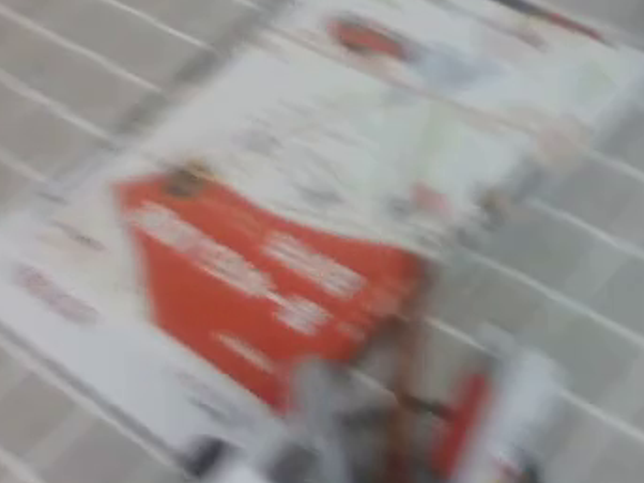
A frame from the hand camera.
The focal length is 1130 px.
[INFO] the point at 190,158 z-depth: 56.5 cm
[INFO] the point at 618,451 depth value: 43.3 cm
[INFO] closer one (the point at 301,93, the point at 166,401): the point at 166,401
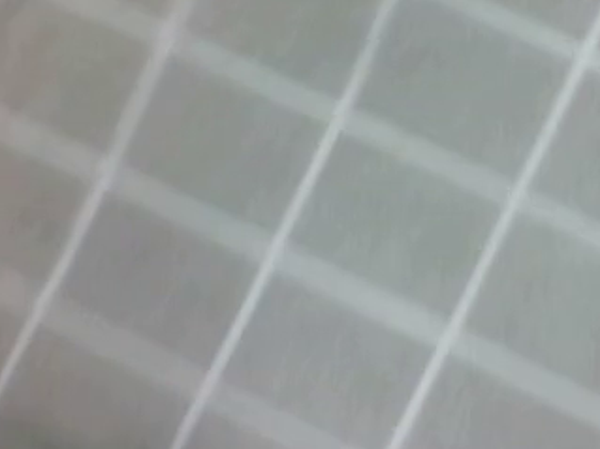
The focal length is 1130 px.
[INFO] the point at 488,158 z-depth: 27.7 cm
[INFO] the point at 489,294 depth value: 27.6 cm
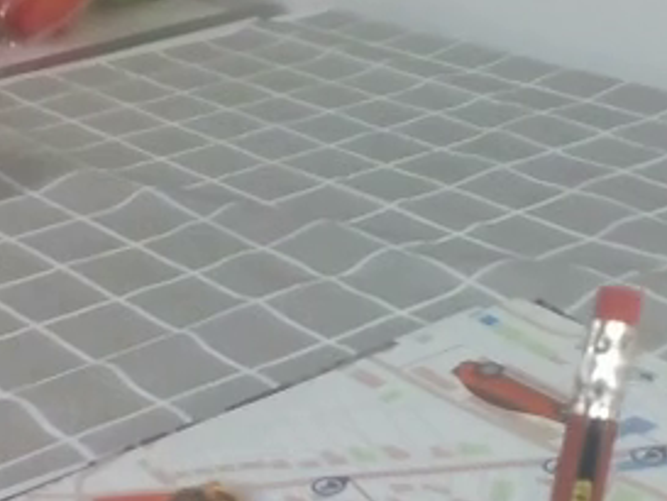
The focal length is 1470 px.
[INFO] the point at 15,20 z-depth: 112.1 cm
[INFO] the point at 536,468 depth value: 45.5 cm
